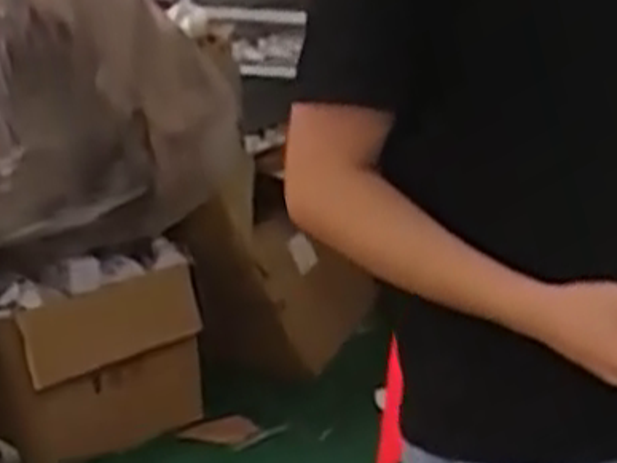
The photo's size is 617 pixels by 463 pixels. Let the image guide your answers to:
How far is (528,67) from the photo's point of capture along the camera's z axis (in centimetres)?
117.8

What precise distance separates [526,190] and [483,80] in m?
0.120

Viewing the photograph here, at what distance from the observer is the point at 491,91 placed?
117.2 cm

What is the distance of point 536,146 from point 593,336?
0.745 ft

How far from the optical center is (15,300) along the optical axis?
2.461m

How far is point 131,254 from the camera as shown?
8.959 ft

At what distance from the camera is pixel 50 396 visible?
246.5 centimetres

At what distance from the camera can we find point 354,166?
109.6cm

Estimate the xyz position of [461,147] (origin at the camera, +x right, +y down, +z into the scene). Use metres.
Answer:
(0.147, -0.079, 1.119)

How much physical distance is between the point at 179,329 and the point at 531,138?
171.1 centimetres

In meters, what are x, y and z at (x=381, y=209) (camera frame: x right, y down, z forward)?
(0.072, -0.020, 1.133)

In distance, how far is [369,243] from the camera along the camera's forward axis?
45.07 inches

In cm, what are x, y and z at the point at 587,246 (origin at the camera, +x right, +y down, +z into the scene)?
(30.8, 1.9, 126.9)

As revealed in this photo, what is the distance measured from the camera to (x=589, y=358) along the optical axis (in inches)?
39.12

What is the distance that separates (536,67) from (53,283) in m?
1.640

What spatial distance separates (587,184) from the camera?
1.182 metres
